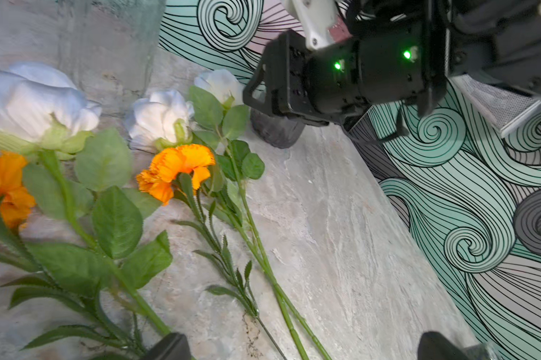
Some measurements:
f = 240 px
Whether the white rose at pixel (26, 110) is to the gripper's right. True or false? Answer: False
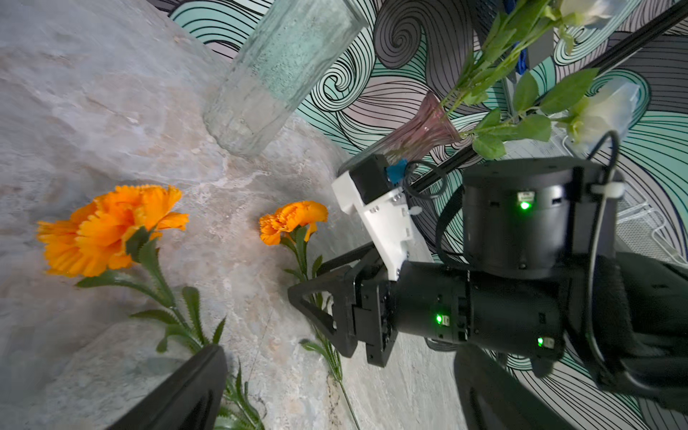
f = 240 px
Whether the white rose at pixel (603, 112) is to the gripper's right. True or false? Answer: True
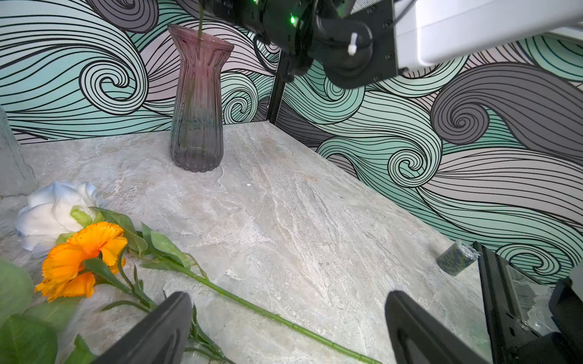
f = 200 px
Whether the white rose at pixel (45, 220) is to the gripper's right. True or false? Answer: False
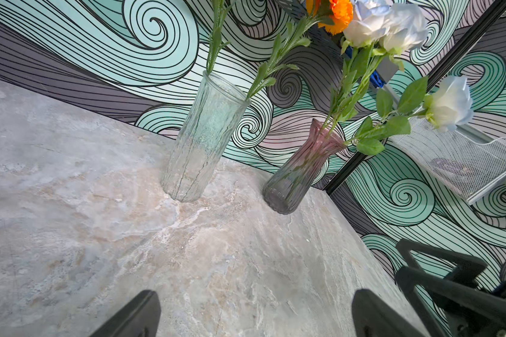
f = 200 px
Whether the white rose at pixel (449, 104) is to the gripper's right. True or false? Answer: True
